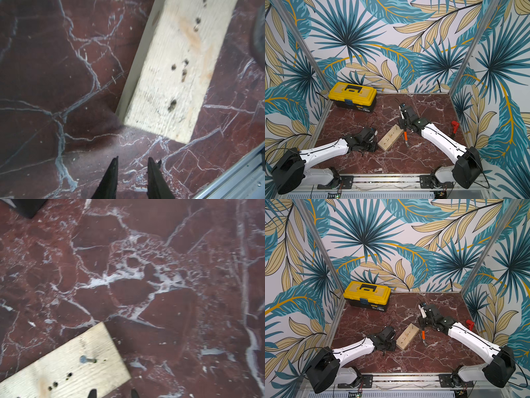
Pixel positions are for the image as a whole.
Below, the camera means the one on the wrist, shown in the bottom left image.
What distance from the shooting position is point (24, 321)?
271mm

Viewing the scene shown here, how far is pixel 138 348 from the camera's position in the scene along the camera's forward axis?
0.894ft

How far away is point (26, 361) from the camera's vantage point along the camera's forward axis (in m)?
0.26

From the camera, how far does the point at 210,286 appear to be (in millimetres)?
307

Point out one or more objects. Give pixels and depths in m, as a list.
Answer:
- block (51, 393): 0.213 m
- nail (85, 360): 0.225 m

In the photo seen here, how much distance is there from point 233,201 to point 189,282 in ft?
0.59

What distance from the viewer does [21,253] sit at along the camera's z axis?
30.3 cm

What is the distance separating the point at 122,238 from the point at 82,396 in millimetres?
248

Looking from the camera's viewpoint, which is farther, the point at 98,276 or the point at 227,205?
the point at 227,205

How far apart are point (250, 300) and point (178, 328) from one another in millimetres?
126

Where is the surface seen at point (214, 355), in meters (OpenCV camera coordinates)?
(0.120, 0.080, 0.278)

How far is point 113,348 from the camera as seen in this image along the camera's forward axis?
0.23 meters

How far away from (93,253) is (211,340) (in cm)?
23.7

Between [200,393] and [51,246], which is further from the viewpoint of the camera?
[51,246]

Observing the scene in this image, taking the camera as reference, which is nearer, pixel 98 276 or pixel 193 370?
pixel 193 370

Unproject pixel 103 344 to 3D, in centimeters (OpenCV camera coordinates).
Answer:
(-4.0, 5.8, 23.2)

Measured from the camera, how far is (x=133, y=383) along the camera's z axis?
259 millimetres

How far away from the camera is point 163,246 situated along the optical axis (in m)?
0.32
